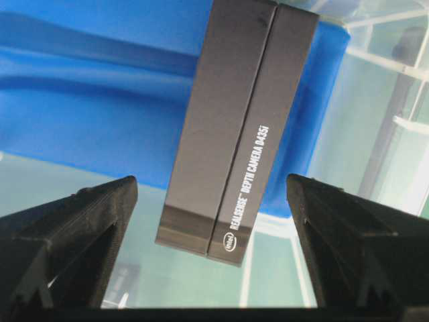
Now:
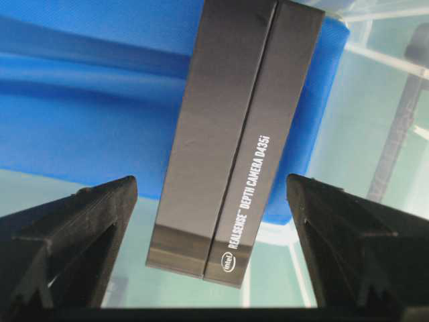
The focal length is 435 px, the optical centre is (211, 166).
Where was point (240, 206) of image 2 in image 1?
[241, 190]
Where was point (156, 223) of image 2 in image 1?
[165, 204]
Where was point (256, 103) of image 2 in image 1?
[256, 96]
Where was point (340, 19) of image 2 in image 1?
[343, 25]
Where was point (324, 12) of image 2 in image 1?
[318, 15]
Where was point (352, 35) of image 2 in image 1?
[353, 40]
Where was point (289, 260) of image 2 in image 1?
[292, 252]
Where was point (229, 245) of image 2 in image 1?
[231, 226]
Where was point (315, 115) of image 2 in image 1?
[317, 113]
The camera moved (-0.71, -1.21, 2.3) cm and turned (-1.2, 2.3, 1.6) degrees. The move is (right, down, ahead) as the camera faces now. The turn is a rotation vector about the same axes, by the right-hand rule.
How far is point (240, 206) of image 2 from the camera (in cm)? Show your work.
In image 1: (241, 190)
Lens distortion: small
Corrected for the turn = (241, 190) rotated by (1.2, -2.3, -1.6) degrees = (224, 180)
Parallax in y = 180 - 206 = -26 px
Pixels from centre = 180 - 166 = 14 px
Depth = (focal length * move down - pixels from centre * move ahead) / parallax = (435 * (-1.21) - 14 * 2.3) / (-26) = (-526.35 - 32.2) / (-26) = -558.55 / (-26) = 21.5 cm
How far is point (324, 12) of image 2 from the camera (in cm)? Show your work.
In image 1: (318, 15)
Lens distortion: small
Corrected for the turn = (318, 15) rotated by (1.2, -2.3, -1.6) degrees = (296, 3)
Parallax in x = 296 - 324 = -28 px
Pixels from centre = 296 - 211 = 85 px
Depth = (focal length * move right - pixels from centre * move ahead) / parallax = (435 * (-0.71) - 85 * 2.3) / (-28) = (-308.85 - 195.5) / (-28) = -504.35 / (-28) = 18.0 cm
